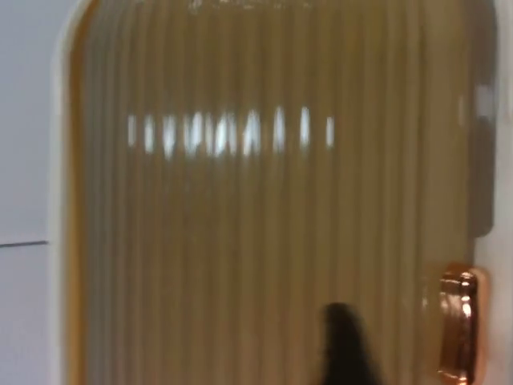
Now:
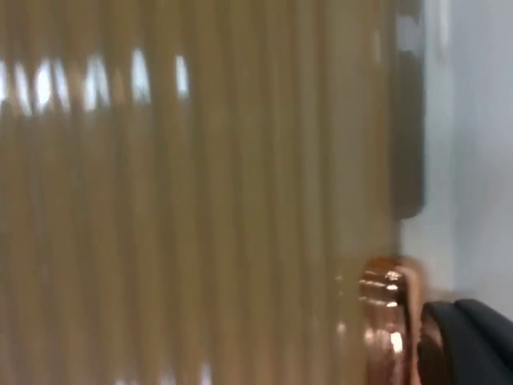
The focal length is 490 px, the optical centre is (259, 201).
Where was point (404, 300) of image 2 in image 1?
[474, 293]
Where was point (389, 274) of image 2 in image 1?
[463, 274]
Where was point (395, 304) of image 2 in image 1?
[467, 298]
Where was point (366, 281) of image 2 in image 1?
[445, 280]
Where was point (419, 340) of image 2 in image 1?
[485, 325]
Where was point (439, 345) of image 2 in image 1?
on the gripper
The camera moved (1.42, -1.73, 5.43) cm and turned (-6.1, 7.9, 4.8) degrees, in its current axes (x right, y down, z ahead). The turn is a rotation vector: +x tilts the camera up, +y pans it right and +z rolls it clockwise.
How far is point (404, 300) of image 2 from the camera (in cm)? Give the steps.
Same point in image 1: (474, 293)
Lens distortion: small
Without the rotation = (474, 293) rotated by (6.1, -7.9, -4.8) degrees = (400, 222)
Parallax in y = 222 − 300 = -78 px
Pixels from centre = 222 − 201 = 21 px
Depth = (focal length × move down − pixels from centre × move ahead) ÷ parallax = (490 × (-1.73) − 21 × 5.43) ÷ (-78) = (-847.7 − 114.03) ÷ (-78) = -961.73 ÷ (-78) = 12.3 cm
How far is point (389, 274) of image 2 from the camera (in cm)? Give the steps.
Same point in image 1: (463, 274)
Lens distortion: small
Without the rotation = (463, 274) rotated by (6.1, -7.9, -4.8) degrees = (389, 206)
Parallax in y = 206 − 274 = -68 px
Pixels from centre = 206 − 201 = 5 px
Depth = (focal length × move down − pixels from centre × move ahead) ÷ parallax = (490 × (-1.73) − 5 × 5.43) ÷ (-68) = (-847.7 − 27.15) ÷ (-68) = -874.85 ÷ (-68) = 12.9 cm
